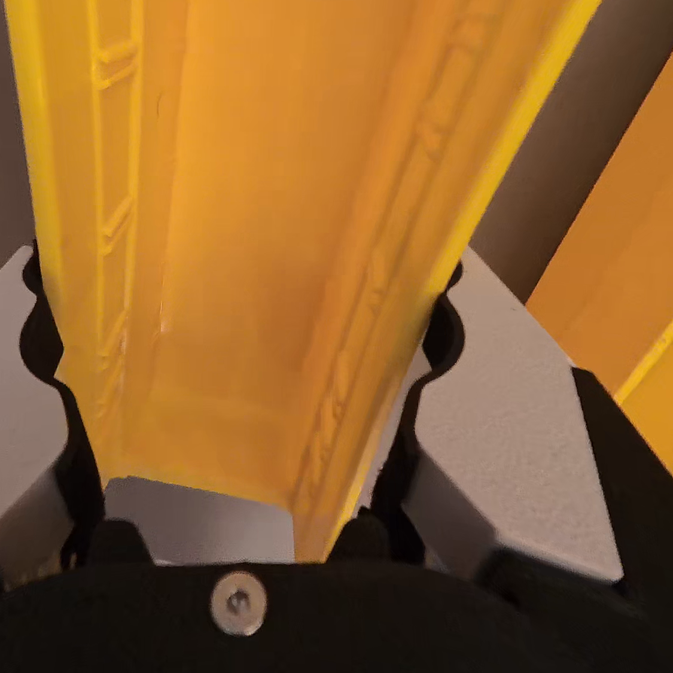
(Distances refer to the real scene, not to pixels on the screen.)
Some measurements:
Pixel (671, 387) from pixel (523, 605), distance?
28.6 cm
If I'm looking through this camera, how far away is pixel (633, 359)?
19.9 cm
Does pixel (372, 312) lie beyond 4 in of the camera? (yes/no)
Yes
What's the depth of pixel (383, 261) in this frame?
14.7 cm
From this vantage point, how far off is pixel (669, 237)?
19.8 cm
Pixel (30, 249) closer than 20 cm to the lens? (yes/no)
Yes
